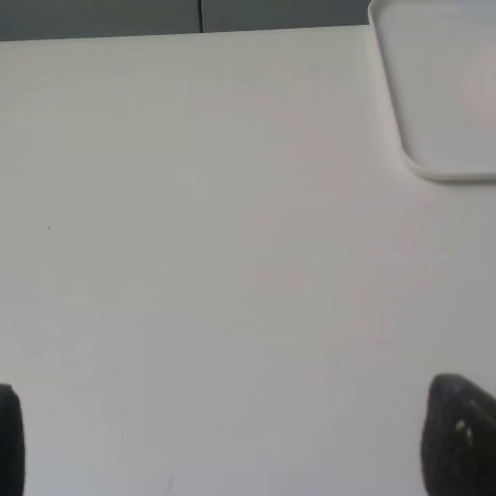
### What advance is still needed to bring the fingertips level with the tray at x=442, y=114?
0.383 meters

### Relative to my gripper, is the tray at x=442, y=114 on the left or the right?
right

